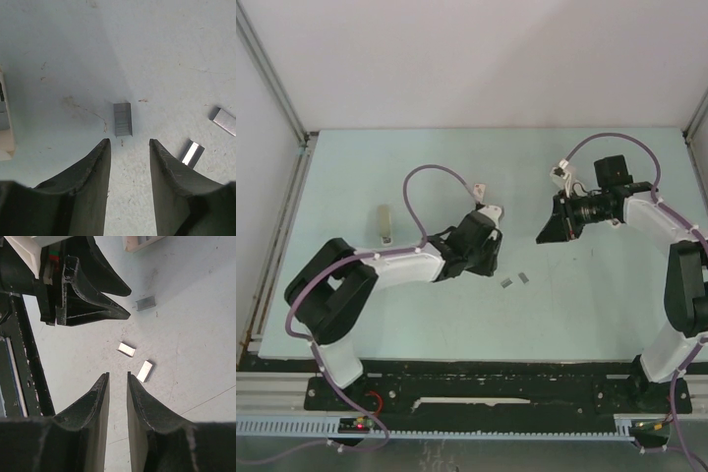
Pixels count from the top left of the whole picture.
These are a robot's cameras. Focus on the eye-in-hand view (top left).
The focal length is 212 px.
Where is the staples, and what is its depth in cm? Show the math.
Pixel: (123, 119)
Edge pixels: (121, 102), (123, 136)
Size in the image = sqrt((123 - 121)^2 + (136 - 102)^2) = 34 px
True size ≈ 2.6 cm
Depth = focal length * true size / size in the image = 212 * 2.6 / 34 = 16.2 cm
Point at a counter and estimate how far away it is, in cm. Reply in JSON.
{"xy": [217, 49], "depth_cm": 16.9}
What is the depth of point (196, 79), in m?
0.170
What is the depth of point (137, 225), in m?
0.184
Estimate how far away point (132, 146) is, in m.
0.170
